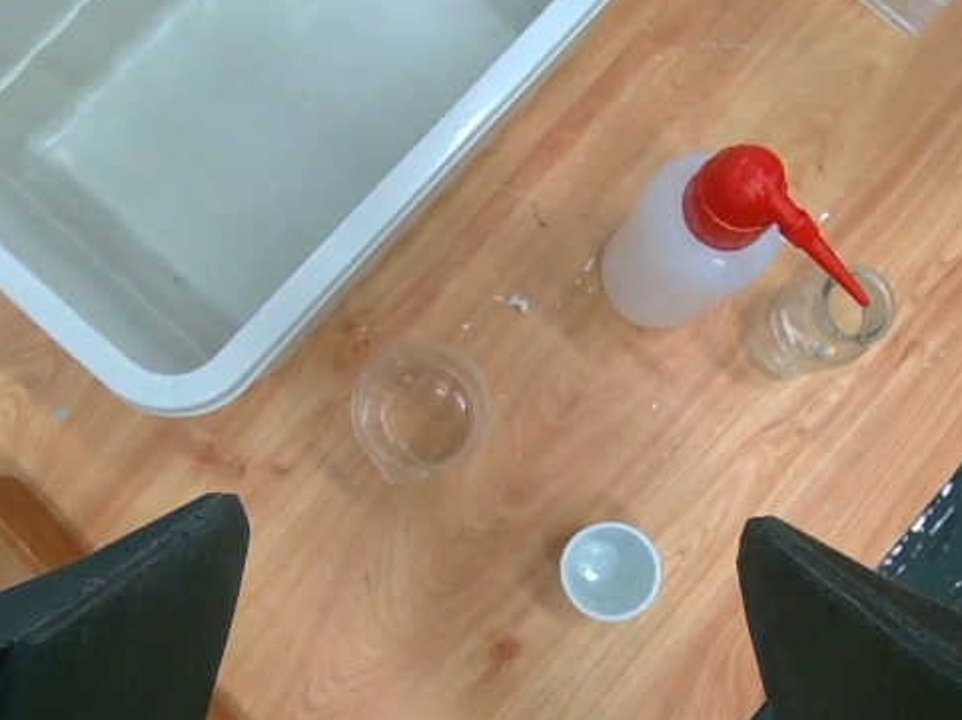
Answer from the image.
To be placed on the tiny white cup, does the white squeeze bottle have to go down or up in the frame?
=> down
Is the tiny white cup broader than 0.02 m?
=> yes
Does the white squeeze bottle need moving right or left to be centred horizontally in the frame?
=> left
